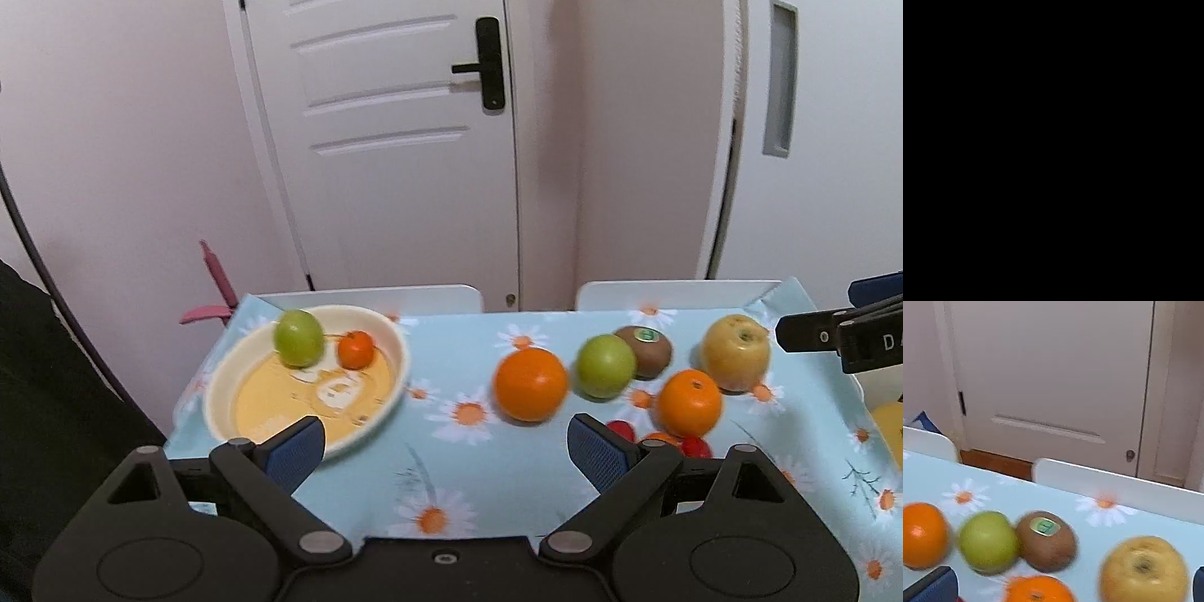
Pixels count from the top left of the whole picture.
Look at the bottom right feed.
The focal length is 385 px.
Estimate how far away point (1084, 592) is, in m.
0.33
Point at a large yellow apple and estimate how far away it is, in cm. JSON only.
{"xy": [1143, 580], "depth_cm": 27.1}
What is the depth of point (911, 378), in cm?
134.1
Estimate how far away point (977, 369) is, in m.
1.47
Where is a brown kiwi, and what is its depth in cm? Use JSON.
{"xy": [1047, 540], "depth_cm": 32.6}
